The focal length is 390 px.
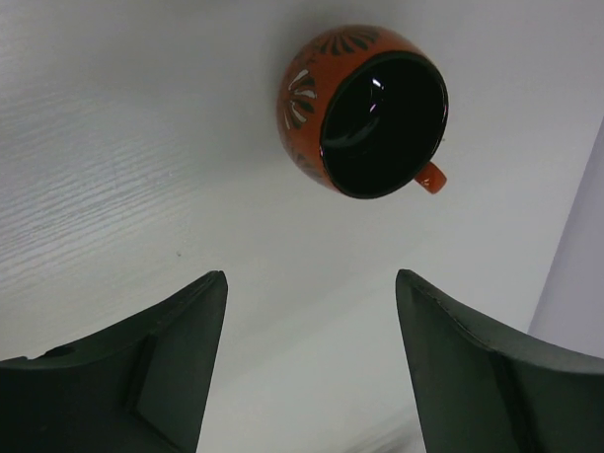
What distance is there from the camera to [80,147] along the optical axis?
0.182m

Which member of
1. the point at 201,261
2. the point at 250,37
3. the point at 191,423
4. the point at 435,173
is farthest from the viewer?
the point at 201,261

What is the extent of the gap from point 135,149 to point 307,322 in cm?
20.7

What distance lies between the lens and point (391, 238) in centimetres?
32.1

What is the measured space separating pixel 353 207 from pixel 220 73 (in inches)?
5.35

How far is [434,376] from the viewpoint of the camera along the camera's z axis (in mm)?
100

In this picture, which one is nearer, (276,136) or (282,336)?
(276,136)

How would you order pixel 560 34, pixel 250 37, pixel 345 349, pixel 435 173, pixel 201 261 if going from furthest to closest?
pixel 345 349, pixel 560 34, pixel 201 261, pixel 435 173, pixel 250 37

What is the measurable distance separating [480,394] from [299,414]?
0.392 m

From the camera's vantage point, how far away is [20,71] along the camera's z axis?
0.157 metres

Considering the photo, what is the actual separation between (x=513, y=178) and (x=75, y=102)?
0.349 meters

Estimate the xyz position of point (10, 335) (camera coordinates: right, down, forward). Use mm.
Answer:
(-166, 62, 219)

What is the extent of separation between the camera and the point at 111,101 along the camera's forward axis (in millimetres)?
177

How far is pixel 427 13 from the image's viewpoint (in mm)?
221

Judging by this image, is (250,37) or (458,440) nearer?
(458,440)

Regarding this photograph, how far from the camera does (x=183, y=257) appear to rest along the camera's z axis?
0.792 ft

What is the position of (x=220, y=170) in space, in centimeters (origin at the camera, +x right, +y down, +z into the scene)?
(-4.6, -3.2, 22.0)

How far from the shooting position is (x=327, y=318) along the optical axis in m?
0.344

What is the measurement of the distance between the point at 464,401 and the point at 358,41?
14.1 cm

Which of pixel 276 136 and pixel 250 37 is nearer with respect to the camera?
pixel 250 37

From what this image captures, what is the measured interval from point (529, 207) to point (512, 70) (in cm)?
17.4

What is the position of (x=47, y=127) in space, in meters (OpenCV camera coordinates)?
(-0.114, -0.044, 0.172)

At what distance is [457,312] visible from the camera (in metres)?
0.095
